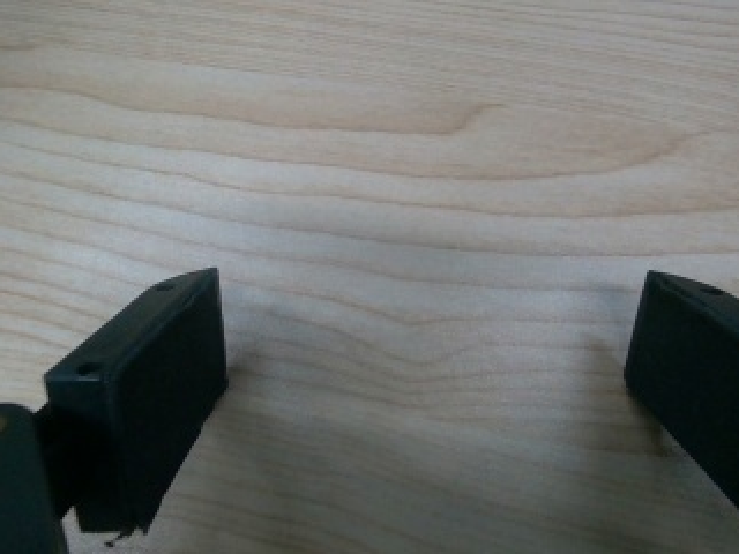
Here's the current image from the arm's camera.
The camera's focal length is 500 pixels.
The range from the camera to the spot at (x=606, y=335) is 105 millimetres.
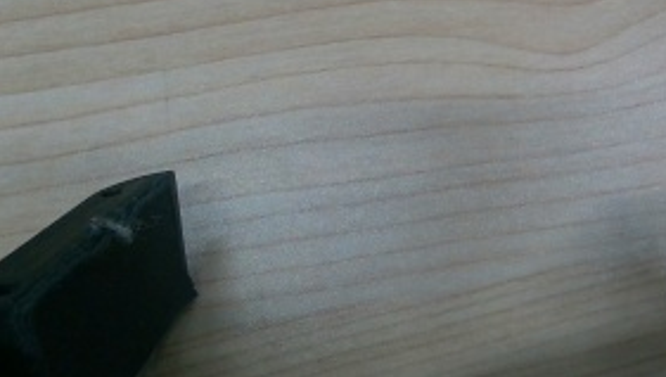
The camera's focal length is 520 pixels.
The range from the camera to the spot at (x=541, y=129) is 108 millimetres.
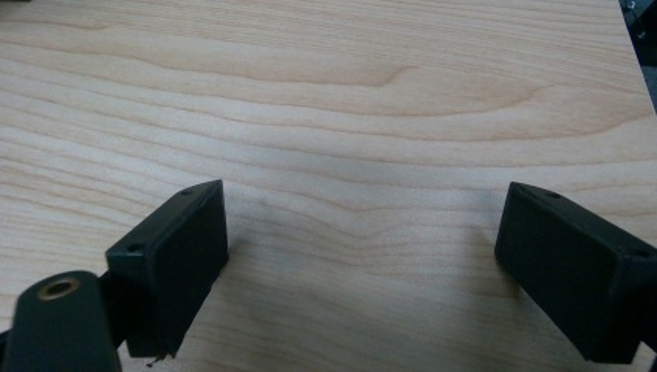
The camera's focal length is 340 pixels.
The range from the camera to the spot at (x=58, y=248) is 102 millimetres.
